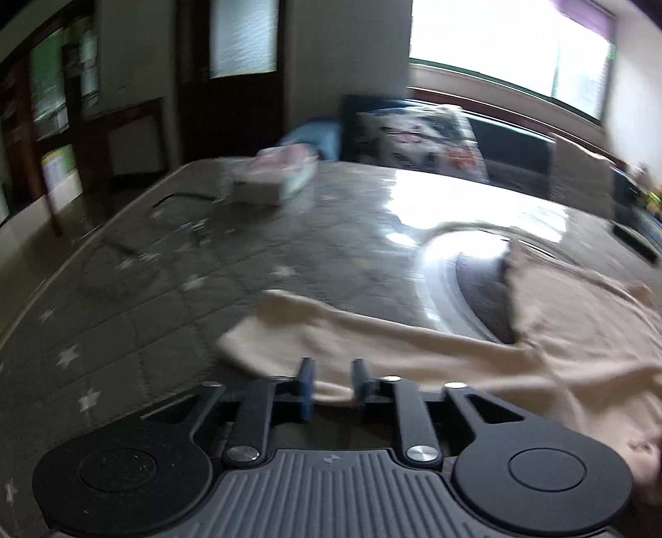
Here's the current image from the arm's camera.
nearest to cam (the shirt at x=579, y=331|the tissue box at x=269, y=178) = The shirt.
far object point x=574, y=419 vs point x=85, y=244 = Point x=85, y=244.
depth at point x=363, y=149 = 1.484 meters.
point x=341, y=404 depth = 0.182 meters.
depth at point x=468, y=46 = 1.752 meters.
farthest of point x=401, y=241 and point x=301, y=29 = Point x=301, y=29.
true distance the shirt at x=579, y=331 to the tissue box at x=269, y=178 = 0.415 meters.
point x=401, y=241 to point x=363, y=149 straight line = 1.324 meters.
